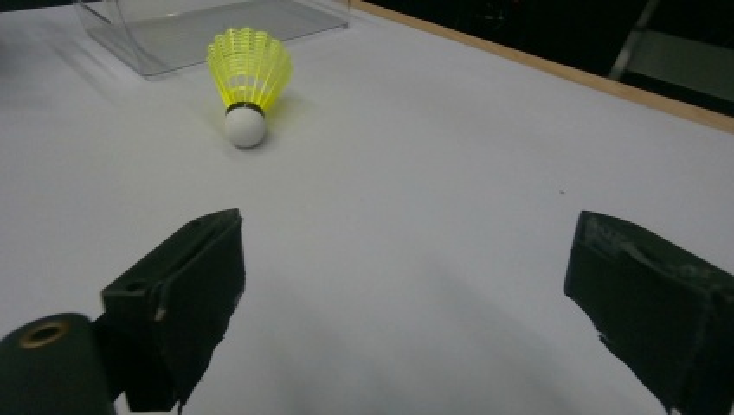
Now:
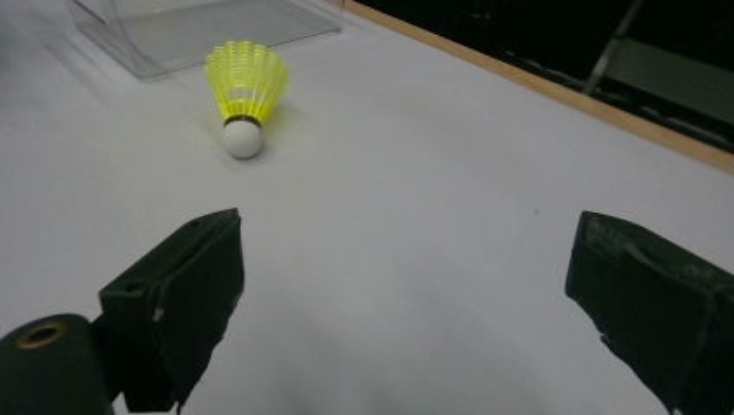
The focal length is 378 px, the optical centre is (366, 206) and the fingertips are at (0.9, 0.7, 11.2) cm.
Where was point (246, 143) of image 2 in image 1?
[248, 131]
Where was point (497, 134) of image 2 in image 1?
[515, 117]
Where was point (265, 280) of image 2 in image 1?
[267, 278]
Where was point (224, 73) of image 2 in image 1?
[225, 61]
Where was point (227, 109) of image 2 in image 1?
[229, 98]
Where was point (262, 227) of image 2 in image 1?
[264, 218]
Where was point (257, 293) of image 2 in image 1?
[258, 291]
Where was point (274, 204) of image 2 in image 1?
[277, 193]
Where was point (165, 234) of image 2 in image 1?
[166, 232]
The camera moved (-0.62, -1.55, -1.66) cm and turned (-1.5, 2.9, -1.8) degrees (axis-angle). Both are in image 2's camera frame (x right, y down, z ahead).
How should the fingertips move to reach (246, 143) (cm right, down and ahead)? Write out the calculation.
Match in image 1: (248, 131)
Lens distortion: small
With the camera's turn undone = (248, 131) rotated by (1.5, -2.9, 1.8) degrees = (229, 115)
Disparity in y = 115 - 143 = -28 px
Pixels from centre = 115 - 206 = -91 px
Depth = (focal length · move down - pixels from centre · move ahead) / disparity = (378 · (-1.55) - (-91) · (-1.66)) / (-28) = (-585.9 - 151.06) / (-28) = -736.96 / (-28) = 26.3 cm
Right of the camera = (x - centre x) · depth / focal length = (246 - 366) · 26.3 / 378 = -8.3 cm
Down from the camera = (y - centre y) · depth / focal length = (143 - 206) · 26.3 / 378 = -4.4 cm
Offset = (right, down, depth) - fingertips = (-8.3, -4.4, 26.3) - (0.9, 0.7, 11.2) = (-9.2, -5.1, 15.1) cm
Between the fingers? no
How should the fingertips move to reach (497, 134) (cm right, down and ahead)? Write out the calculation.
Match in image 1: (515, 117)
Lens distortion: small
With the camera's turn undone = (515, 117) rotated by (1.5, -2.9, 1.8) degrees = (497, 113)
Disparity in y = 113 - 134 = -21 px
Pixels from centre = 113 - 206 = -93 px
Depth = (focal length · move down - pixels from centre · move ahead) / disparity = (378 · (-1.55) - (-93) · (-1.66)) / (-21) = (-585.9 - 154.38) / (-21) = -740.28 / (-21) = 35.3 cm
Right of the camera = (x - centre x) · depth / focal length = (497 - 366) · 35.3 / 378 = 12.2 cm
Down from the camera = (y - centre y) · depth / focal length = (134 - 206) · 35.3 / 378 = -6.7 cm
Offset = (right, down, depth) - fingertips = (12.2, -6.7, 35.3) - (0.9, 0.7, 11.2) = (11.3, -7.4, 24.1) cm
Between the fingers? no
